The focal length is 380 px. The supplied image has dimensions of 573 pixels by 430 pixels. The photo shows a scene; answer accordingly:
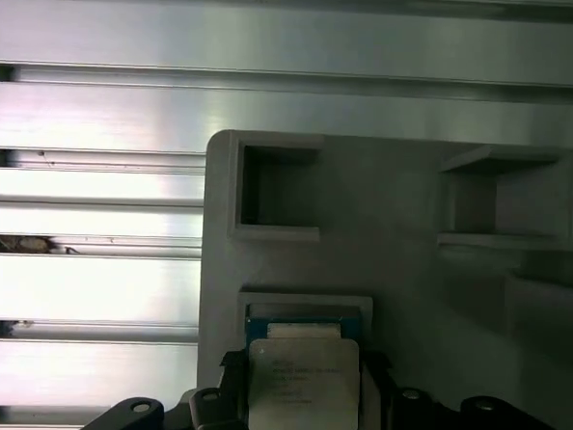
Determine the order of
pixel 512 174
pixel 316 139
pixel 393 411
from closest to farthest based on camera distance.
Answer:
pixel 393 411
pixel 316 139
pixel 512 174

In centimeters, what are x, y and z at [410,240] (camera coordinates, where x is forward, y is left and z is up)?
(17.6, -5.7, -1.2)

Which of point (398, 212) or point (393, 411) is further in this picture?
point (398, 212)

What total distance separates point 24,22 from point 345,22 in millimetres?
150

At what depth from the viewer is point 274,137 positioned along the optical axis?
0.451ft

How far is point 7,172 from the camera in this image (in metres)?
0.174

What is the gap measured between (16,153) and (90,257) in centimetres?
6.1

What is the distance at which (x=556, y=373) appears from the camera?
179 mm

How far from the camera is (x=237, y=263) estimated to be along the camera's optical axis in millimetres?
172

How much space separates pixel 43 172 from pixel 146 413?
5.18 inches

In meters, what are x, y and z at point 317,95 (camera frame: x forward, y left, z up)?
(0.180, -0.015, 0.056)

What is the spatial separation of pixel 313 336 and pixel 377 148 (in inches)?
3.48

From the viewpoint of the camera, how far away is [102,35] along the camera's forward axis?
0.176 meters

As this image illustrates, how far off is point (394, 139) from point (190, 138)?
0.309ft

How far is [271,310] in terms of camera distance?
0.529 feet

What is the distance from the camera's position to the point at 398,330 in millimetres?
176

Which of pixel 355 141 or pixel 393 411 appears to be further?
pixel 355 141

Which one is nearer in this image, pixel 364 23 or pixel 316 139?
pixel 316 139

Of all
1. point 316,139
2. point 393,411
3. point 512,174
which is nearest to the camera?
point 393,411

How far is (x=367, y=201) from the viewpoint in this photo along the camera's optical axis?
0.574 ft

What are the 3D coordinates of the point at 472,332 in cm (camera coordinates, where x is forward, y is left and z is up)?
(17.7, -8.7, -5.5)

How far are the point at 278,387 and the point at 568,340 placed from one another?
111mm

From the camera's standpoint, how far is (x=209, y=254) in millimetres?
172
